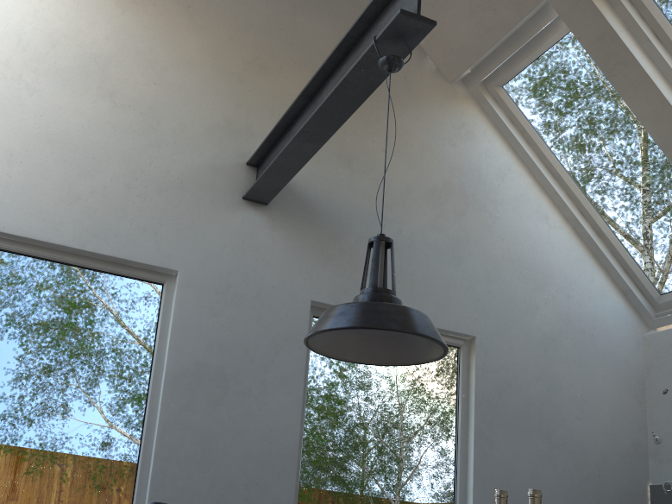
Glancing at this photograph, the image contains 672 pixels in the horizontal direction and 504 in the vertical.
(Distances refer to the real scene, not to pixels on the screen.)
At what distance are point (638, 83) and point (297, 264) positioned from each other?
1858mm

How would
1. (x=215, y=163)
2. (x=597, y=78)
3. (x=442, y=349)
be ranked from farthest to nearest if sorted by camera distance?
(x=597, y=78) > (x=215, y=163) > (x=442, y=349)

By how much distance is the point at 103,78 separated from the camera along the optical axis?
12.2 ft

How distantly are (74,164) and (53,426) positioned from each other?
1.23m

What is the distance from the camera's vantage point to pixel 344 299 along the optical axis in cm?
391

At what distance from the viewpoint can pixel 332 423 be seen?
3.74 metres

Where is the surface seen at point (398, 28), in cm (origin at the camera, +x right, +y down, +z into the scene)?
(20, -72, 259)

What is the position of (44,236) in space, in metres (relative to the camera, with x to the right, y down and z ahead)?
(-1.32, -0.07, 3.34)

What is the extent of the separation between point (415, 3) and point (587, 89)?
6.75 feet

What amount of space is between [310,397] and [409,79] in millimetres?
1981

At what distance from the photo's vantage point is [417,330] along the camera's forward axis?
2114 millimetres

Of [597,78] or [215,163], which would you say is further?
[597,78]

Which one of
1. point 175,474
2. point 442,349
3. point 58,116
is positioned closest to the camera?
point 442,349

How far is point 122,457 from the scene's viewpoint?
3259 mm

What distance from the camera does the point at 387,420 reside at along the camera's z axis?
3883mm

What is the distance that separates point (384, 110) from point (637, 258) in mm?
1729

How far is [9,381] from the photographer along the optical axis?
3.15 m

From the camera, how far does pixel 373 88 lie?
9.53 feet

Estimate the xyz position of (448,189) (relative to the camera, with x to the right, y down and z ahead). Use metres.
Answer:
(0.63, -0.35, 4.43)

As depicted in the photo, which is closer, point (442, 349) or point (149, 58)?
point (442, 349)

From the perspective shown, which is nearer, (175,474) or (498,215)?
(175,474)

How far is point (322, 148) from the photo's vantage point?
4.15 m

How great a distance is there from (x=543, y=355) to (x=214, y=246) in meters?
1.97
